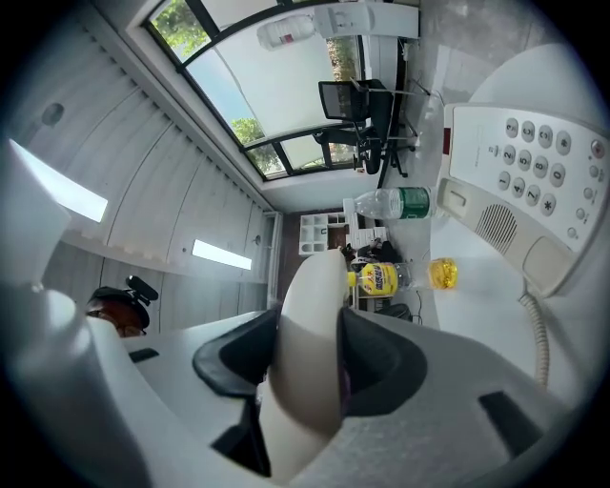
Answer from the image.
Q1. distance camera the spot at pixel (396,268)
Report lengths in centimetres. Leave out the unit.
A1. 25.0

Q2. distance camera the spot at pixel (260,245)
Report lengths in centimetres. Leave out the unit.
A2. 355.1

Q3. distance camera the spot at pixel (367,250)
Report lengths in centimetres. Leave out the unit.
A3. 221.4

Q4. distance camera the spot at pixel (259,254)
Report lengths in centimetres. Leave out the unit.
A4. 347.7

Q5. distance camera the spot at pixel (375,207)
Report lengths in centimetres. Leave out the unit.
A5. 26.1

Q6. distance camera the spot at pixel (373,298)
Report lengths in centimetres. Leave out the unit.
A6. 269.6

